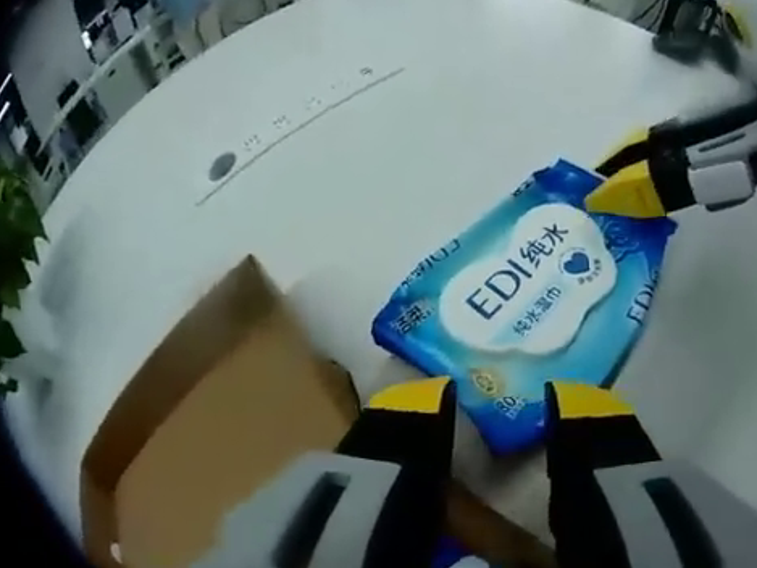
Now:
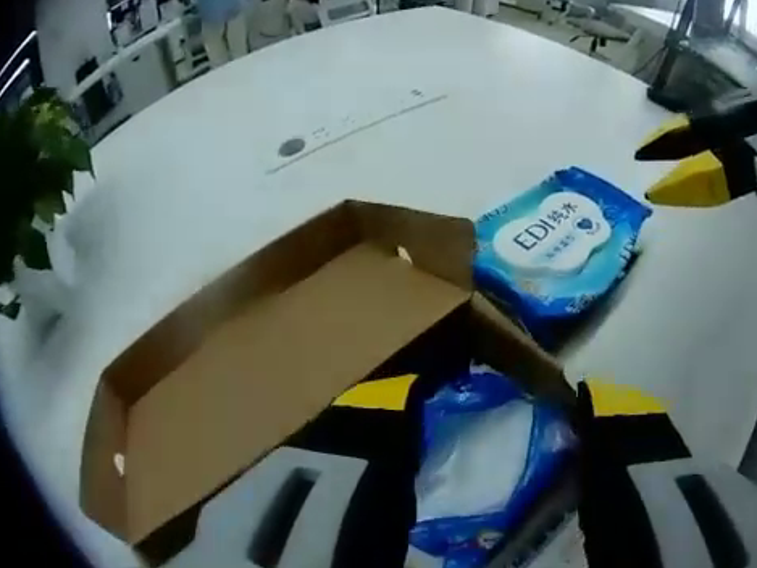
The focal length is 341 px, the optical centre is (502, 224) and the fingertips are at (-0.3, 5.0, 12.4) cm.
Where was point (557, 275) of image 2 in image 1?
[532, 359]
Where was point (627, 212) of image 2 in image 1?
[641, 234]
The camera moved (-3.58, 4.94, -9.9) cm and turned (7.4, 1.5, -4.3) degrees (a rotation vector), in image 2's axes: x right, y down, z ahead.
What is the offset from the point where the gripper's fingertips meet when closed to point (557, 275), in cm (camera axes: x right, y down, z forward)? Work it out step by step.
Match in image 1: (532, 359)
Lens distortion: small
With the camera's turn undone = (532, 359) rotated by (-7.4, -1.5, 4.3) degrees = (512, 414)
Shift in y = 414 - 275 = 139 px
Pixels from centre = 414 - 224 = 190 px
Depth = (focal length * move down - pixels from centre * move ahead) / shift = (341 * 4.94 - 190 * (-9.9)) / 139 = (1684.54 - (-1881)) / 139 = 3565.54 / 139 = 25.7 cm
Right of the camera = (x - centre x) * depth / focal length = (557 - 502) * 25.7 / 341 = 4.1 cm
Down from the camera = (y - centre y) * depth / focal length = (275 - 224) * 25.7 / 341 = 3.8 cm
From the fingertips = (right, down, depth) - fingertips = (4.1, 3.8, 25.7) - (-0.3, 5.0, 12.4) = (4.4, -1.2, 13.3) cm
Is that point where the fingertips would close? no
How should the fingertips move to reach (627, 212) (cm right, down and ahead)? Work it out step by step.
Match in image 1: (641, 234)
Lens distortion: small
With the camera's turn undone = (641, 234) rotated by (-7.4, -1.5, 4.3) degrees = (630, 288)
Shift in y = 288 - 212 = 76 px
Pixels from centre = 288 - 224 = 64 px
Depth = (focal length * move down - pixels from centre * move ahead) / shift = (341 * 4.94 - 64 * (-9.9)) / 76 = (1684.54 - (-633.6)) / 76 = 2318.14 / 76 = 30.5 cm
Right of the camera ≈ 11.7 cm
Down from the camera ≈ -1.2 cm
From the fingertips = (right, down, depth) - fingertips = (11.7, -1.2, 30.5) - (-0.3, 5.0, 12.4) = (12.0, -6.2, 18.1) cm
Is that point where the fingertips would close? no
